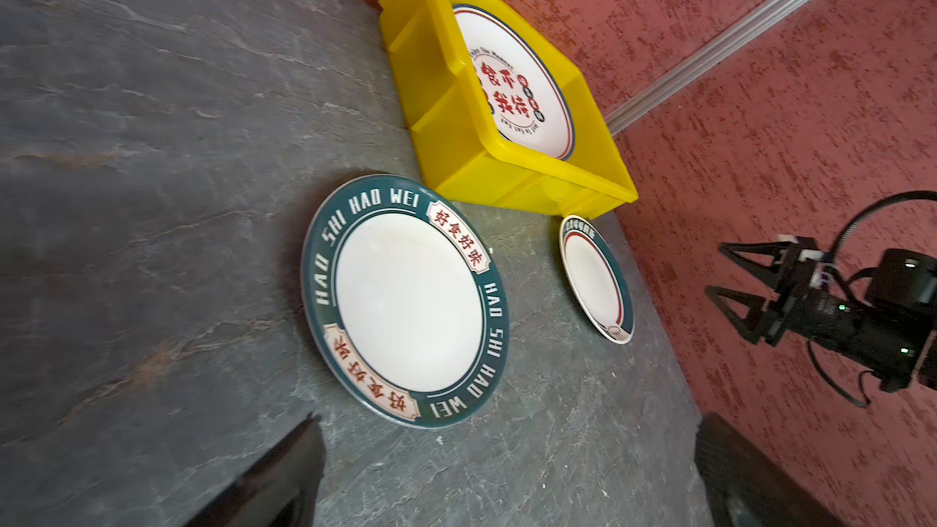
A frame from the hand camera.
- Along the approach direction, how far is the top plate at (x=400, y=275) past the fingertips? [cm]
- 18.1 cm more.
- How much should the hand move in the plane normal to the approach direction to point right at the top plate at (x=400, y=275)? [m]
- The gripper should go 0.085 m left and 0.080 m down.
